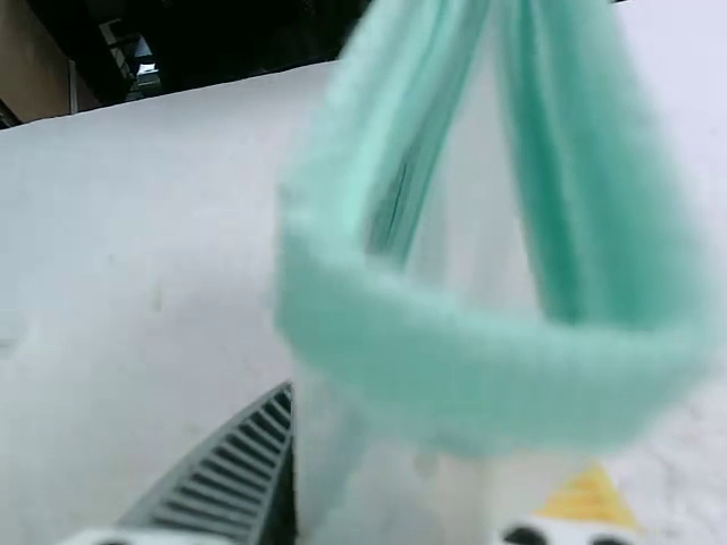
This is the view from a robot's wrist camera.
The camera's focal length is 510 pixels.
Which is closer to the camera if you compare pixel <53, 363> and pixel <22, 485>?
pixel <22, 485>
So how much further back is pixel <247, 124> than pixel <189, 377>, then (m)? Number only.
0.117
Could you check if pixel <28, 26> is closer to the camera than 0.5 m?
No.
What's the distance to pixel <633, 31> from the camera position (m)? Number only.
0.409
